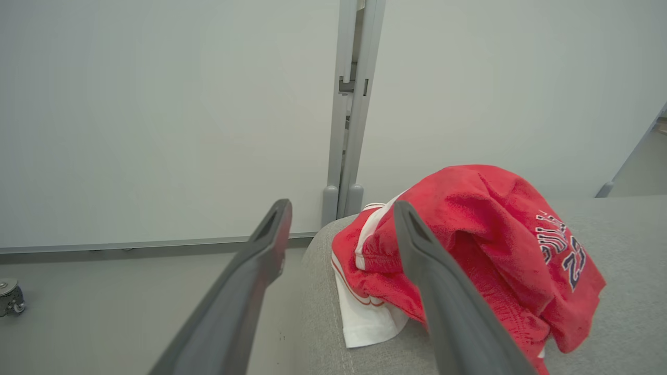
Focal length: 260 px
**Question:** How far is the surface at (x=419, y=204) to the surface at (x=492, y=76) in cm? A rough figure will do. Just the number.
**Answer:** 56

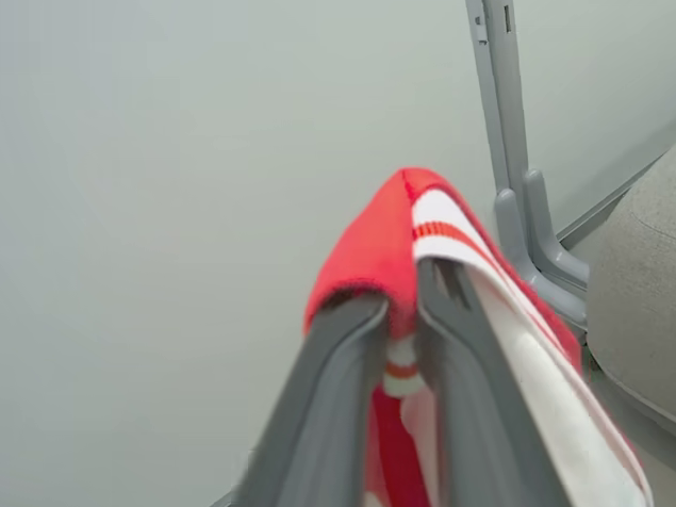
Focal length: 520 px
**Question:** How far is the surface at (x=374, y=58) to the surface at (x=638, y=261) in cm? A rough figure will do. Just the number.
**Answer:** 36

